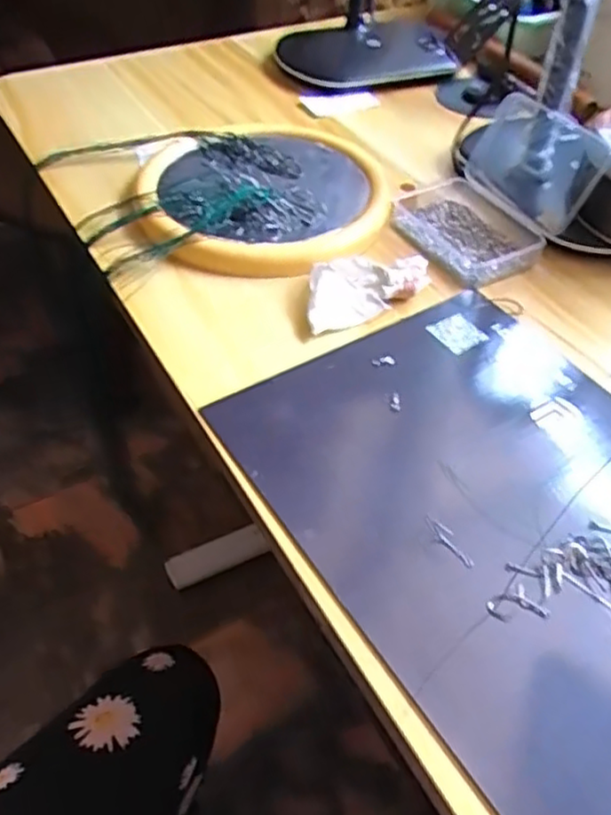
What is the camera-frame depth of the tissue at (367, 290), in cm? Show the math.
Edges: (307, 304), (429, 277)
Real size parallel to the image plane: about 7.8 cm
Size in the image = sqrt((429 - 307)^2 + (304 - 277)^2) = 125 px
Focal length: about 690 px
Depth = focal length * real size / size in the image = 690 * 7.8 / 125 = 43.1 cm
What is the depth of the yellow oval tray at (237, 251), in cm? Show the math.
Edges: (134, 193), (390, 195)
Real size parallel to the image plane: about 18.2 cm
Size in the image = sqrt((390 - 134)^2 + (195 - 193)^2) = 256 px
Depth = focal length * real size / size in the image = 690 * 18.2 / 256 = 49.1 cm
